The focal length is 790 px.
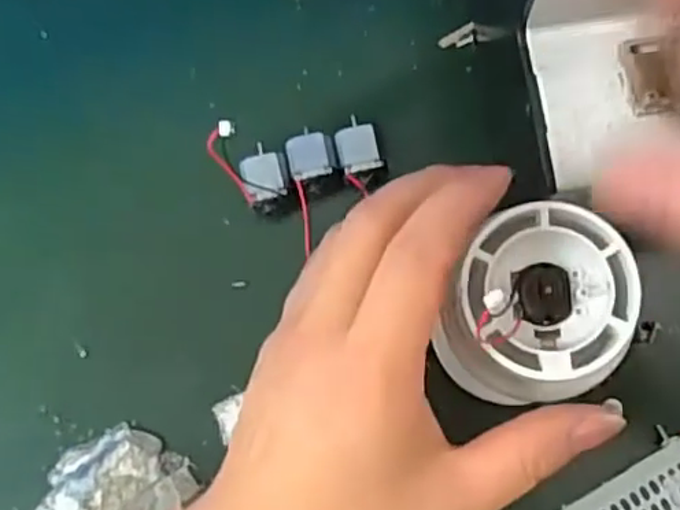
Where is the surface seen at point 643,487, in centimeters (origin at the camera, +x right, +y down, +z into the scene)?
(12.0, 9.1, 29.9)

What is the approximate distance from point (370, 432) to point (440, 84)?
18.4 cm

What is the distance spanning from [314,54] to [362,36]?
0.073 feet

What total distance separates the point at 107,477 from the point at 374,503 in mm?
146

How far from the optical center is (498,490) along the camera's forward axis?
214 millimetres

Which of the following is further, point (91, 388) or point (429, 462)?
point (91, 388)

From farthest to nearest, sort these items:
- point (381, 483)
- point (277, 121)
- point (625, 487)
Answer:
point (277, 121), point (625, 487), point (381, 483)

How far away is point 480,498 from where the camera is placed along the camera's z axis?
214 millimetres

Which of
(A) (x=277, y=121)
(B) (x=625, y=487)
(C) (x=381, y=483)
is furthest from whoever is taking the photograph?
(A) (x=277, y=121)

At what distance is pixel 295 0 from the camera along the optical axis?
1.145ft

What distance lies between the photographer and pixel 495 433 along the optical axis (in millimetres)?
218

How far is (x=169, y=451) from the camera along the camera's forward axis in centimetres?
31.8

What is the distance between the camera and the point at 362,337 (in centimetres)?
20.7

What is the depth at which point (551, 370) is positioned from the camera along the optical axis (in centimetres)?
22.9

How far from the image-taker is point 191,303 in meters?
0.331

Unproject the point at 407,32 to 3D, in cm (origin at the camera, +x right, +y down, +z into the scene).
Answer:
(3.1, -9.6, 34.3)

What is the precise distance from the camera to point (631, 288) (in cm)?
23.4

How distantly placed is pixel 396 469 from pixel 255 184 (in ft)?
0.481

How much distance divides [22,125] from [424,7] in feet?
0.583

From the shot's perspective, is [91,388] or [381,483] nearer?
[381,483]

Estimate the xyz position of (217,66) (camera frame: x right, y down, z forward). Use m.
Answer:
(-0.051, -0.080, 0.346)

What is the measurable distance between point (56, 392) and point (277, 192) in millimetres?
120

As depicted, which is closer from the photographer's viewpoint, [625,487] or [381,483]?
[381,483]
